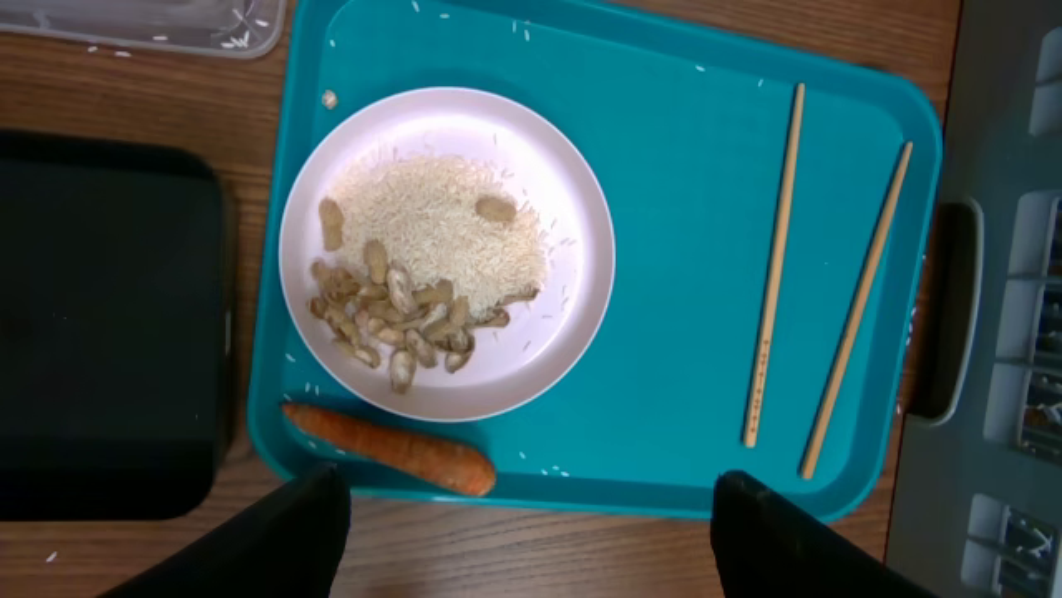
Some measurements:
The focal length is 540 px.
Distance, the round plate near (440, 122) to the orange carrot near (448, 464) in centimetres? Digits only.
19.3
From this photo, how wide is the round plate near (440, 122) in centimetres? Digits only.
18.6
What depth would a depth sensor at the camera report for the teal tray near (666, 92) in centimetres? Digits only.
33.5
